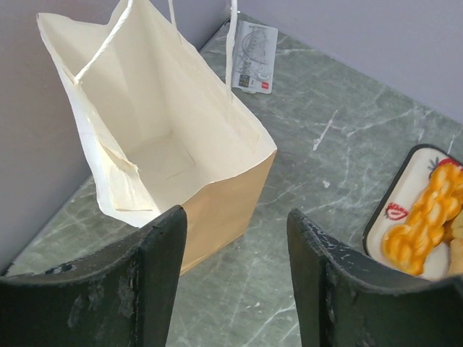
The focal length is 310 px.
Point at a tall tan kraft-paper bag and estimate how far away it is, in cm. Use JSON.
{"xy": [180, 148], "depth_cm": 51.7}
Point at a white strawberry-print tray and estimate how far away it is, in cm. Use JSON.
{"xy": [427, 157], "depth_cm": 56.4}
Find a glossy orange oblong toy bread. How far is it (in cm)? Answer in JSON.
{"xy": [412, 238], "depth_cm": 47.6}
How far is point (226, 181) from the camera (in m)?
0.225
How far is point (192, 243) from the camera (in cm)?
32.9
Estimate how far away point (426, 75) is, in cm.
57.9
